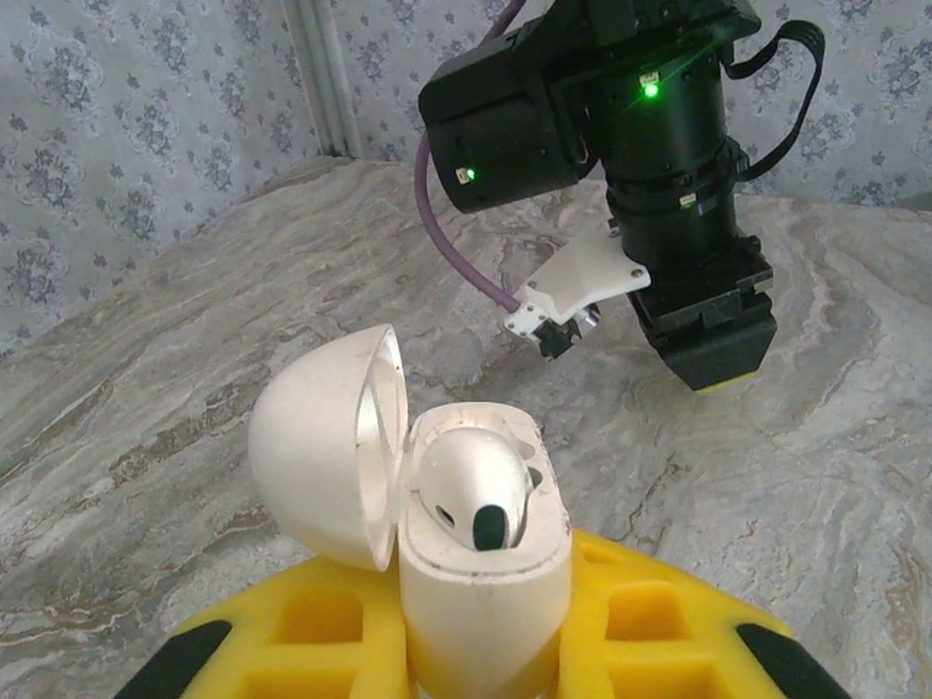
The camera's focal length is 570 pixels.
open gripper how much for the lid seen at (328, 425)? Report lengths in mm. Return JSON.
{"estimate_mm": 17}
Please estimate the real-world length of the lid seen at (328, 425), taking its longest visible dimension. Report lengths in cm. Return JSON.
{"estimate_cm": 2.4}
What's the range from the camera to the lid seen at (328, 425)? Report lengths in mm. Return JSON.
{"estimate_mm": 60}
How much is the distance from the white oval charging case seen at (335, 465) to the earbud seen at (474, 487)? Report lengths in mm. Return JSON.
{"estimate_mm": 15}
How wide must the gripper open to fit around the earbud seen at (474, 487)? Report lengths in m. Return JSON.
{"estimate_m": 0.013}
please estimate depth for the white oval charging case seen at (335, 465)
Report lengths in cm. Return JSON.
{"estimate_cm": 5.8}
